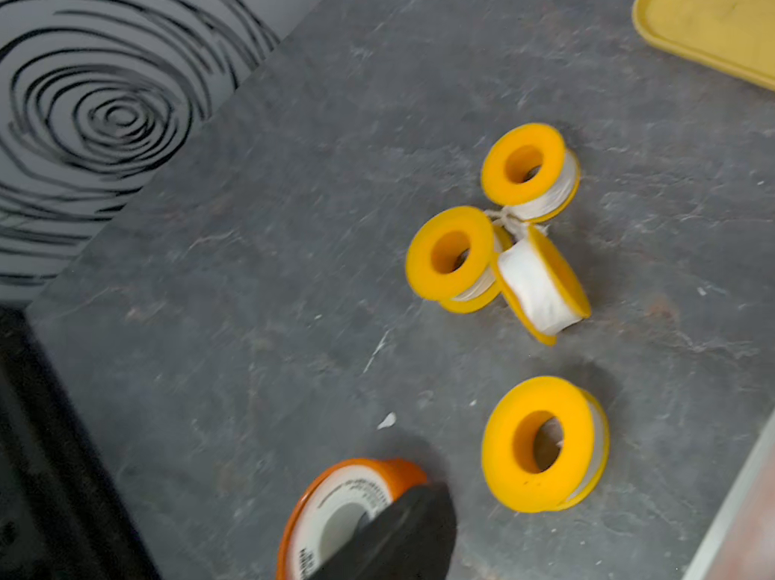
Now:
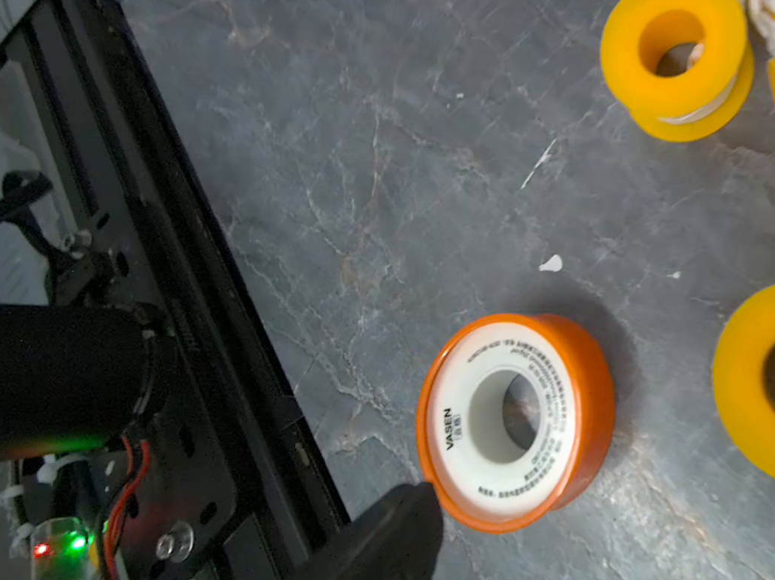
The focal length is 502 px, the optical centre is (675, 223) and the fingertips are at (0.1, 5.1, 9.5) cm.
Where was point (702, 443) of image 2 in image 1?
[496, 517]
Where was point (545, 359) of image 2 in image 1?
[374, 486]
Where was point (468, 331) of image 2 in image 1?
[318, 484]
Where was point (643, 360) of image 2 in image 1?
[454, 471]
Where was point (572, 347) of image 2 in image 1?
[394, 471]
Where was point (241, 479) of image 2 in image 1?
out of view
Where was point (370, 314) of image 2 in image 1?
[245, 505]
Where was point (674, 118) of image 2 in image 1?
[461, 297]
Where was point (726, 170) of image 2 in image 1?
[501, 322]
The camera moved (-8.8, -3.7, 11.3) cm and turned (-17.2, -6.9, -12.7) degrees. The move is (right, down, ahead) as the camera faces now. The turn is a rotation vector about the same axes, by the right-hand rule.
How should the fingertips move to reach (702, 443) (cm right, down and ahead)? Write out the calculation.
Same point in image 1: (496, 517)
Lens distortion: small
Corrected for the turn = (496, 517) rotated by (17.2, 6.9, 12.7) degrees = (540, 302)
Parallax in x = 540 - 702 = -162 px
Pixels from centre = 540 - 675 = -135 px
Depth = (focal length · move right - pixels from centre · move ahead) / parallax = (502 · (-8.8) - (-135) · 11.3) / (-162) = (-4417.6 - (-1525.5)) / (-162) = -2892.1 / (-162) = 17.9 cm
Right of the camera ≈ 1.0 cm
Down from the camera ≈ 7.3 cm
Offset = (right, down, depth) - fingertips = (1.0, 7.3, 17.9) - (0.1, 5.1, 9.5) = (0.9, 2.2, 8.4) cm
Between the fingers? no
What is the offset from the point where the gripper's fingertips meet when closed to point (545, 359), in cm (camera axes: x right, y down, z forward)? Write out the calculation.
Same point in image 1: (374, 486)
Lens distortion: small, but non-square pixels can throw off triangulation
Depth by eye ≈ 18.3 cm
Right of the camera ≈ -4.7 cm
Down from the camera ≈ 4.6 cm
Offset = (right, down, depth) - fingertips = (-4.7, 4.6, 18.3) - (0.1, 5.1, 9.5) = (-4.8, -0.5, 8.8) cm
Between the fingers? no
